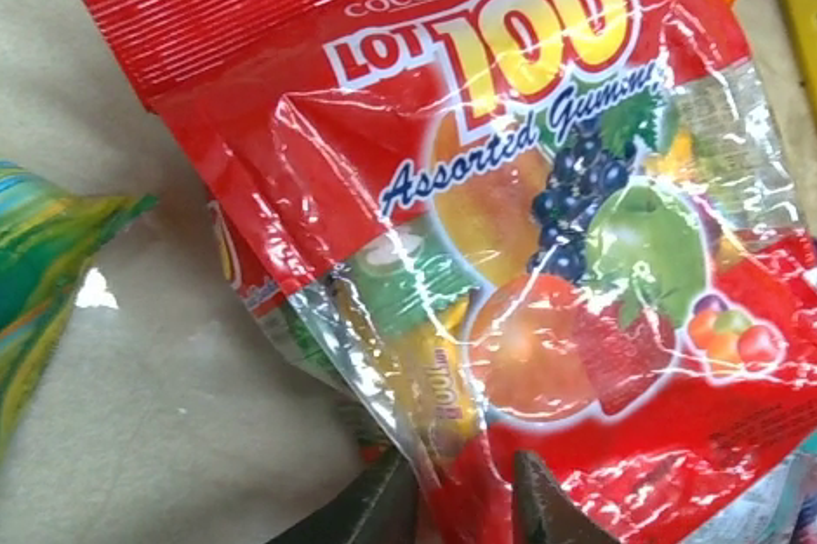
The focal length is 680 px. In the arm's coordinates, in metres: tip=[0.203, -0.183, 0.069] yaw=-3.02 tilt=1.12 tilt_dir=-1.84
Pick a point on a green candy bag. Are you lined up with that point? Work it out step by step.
Green candy bag: pixel (16, 240)
Spot straight below the gripper: (463, 466)
Error right in the picture ~ -0.082 m
Error up in the picture ~ 0.044 m
Picture right, in the arm's axes = (cos(yaw), sin(yaw)) = (cos(-3.02), sin(-3.02)) = (-0.993, -0.121)
Picture up, in the arm's axes = (-sin(yaw), cos(yaw)) = (0.121, -0.993)
Move = error right * picture right + error up * picture up = -0.082 * (-0.993, -0.121) + 0.044 * (0.121, -0.993) = (0.087, -0.034) m
New position = tip + move = (0.203, -0.183) + (0.087, -0.034) = (0.290, -0.217) m
Distance to move = sqrt(0.087**2 + (-0.034)**2) = 0.093 m
Lined up (within 0.02 m)? 0.093 >= 0.02, so no
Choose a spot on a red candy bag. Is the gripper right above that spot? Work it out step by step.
Red candy bag: pixel (438, 131)
Spot straight below the gripper: (463, 466)
Error right in the picture ~ -0.018 m
Error up in the picture ~ 0.067 m
Picture right, in the arm's axes = (cos(yaw), sin(yaw)) = (cos(-3.02), sin(-3.02)) = (-0.993, -0.121)
Picture up, in the arm's axes = (-sin(yaw), cos(yaw)) = (0.121, -0.993)
Move = error right * picture right + error up * picture up = -0.018 * (-0.993, -0.121) + 0.067 * (0.121, -0.993) = (0.026, -0.064) m
New position = tip + move = (0.203, -0.183) + (0.026, -0.064) = (0.229, -0.247) m
Distance to move = sqrt(0.026**2 + (-0.064)**2) = 0.069 m
Lined up (within 0.02 m)? 0.069 >= 0.02, so no
